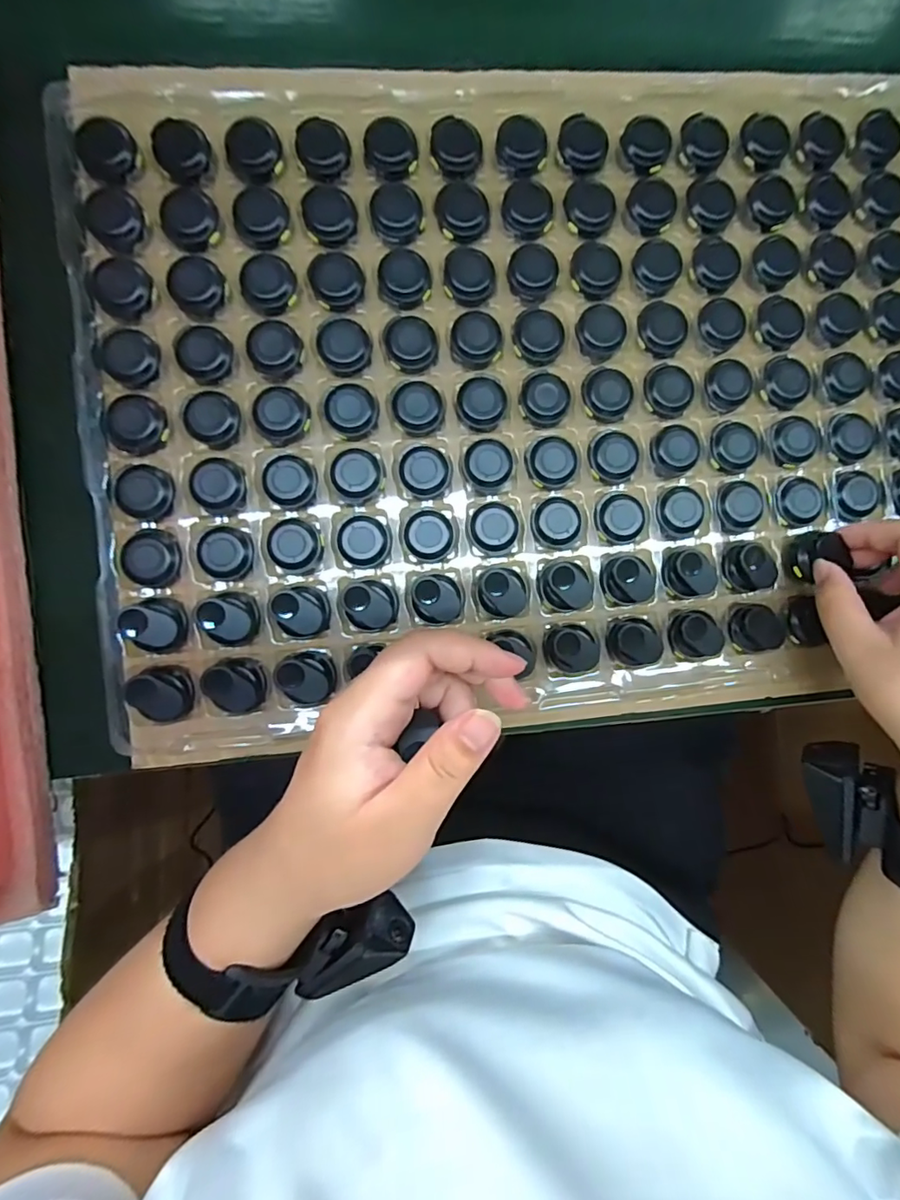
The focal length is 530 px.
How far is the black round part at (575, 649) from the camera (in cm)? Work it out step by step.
Endpoints: (543, 650), (600, 650)
Real size ≈ 3.3 cm
Apparent size = 600 - 543 = 57 px
Depth = focal length × real size / apparent size = 530 × 3.3 / 57 = 30.7 cm
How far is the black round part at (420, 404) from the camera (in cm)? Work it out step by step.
Endpoints: (391, 407), (443, 407)
Real size ≈ 3.0 cm
Apparent size = 443 - 391 = 52 px
Depth = focal length × real size / apparent size = 530 × 3.0 / 52 = 30.6 cm
